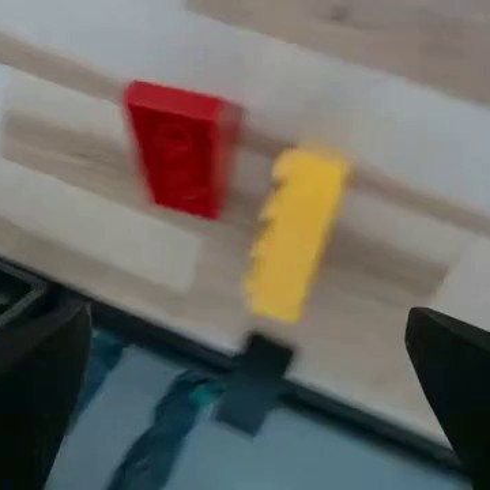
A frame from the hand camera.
Q1. If you crop this photo from the bottom edge upward, is the red brick located at 180,147 the last of the two to be cut away, compared with the yellow brick located at 298,233?
A1. yes

Q2. Which would a vertical shutter slit moving right-to-left across the frame expose first, the yellow brick located at 298,233 or the red brick located at 180,147?
A2. the yellow brick

Q3. Suppose the camera were aimed squarely at the yellow brick located at 298,233. Which way, right or left, should it pan to center the red brick located at 180,147?
A3. left

